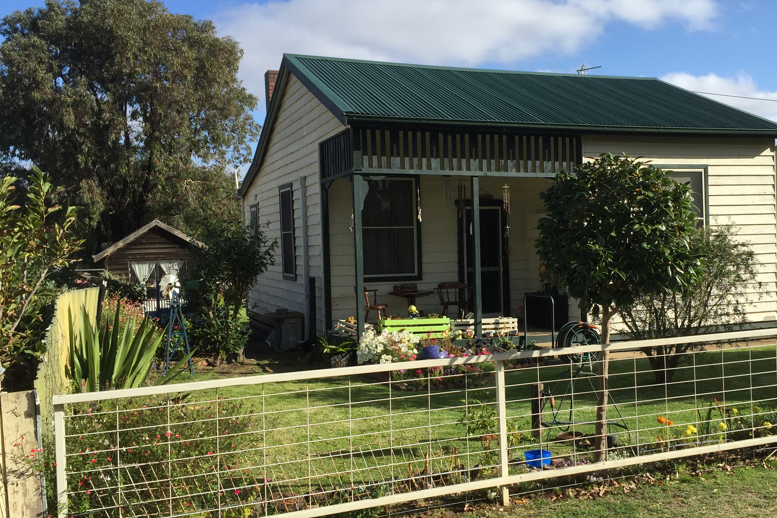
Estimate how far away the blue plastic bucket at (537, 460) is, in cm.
580.1
